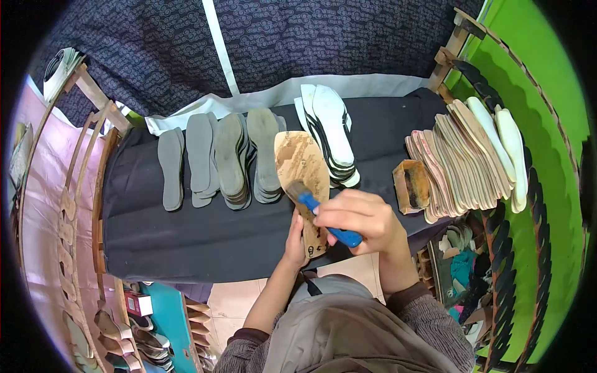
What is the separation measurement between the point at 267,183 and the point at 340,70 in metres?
0.560

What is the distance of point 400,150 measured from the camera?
521 mm

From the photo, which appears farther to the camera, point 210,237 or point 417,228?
point 417,228

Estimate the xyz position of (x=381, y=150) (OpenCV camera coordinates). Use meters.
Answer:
(0.238, -0.103, 0.543)

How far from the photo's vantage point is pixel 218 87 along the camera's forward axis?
0.555 metres

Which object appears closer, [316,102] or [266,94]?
[316,102]

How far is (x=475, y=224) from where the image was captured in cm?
66.1

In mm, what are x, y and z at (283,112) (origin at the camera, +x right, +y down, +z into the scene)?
(-59, -211, 532)

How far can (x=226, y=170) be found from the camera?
391 millimetres

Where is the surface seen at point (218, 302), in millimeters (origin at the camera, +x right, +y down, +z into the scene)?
(-624, 867, 1109)

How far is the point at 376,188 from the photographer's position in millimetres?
468

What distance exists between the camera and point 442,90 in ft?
2.225

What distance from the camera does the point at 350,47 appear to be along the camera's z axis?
0.554 m

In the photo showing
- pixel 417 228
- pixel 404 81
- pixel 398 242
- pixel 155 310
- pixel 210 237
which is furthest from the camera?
pixel 404 81

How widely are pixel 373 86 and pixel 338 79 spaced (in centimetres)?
17.7

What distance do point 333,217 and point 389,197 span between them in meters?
0.325

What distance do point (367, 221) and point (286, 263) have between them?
214 mm

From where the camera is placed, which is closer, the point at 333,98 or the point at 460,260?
the point at 333,98

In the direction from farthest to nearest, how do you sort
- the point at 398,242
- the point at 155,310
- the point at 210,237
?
the point at 155,310 → the point at 210,237 → the point at 398,242

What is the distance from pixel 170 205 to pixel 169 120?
379 millimetres

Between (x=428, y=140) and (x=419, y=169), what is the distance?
0.083m

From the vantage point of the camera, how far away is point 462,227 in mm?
629

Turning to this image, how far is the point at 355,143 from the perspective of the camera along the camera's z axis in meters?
0.585
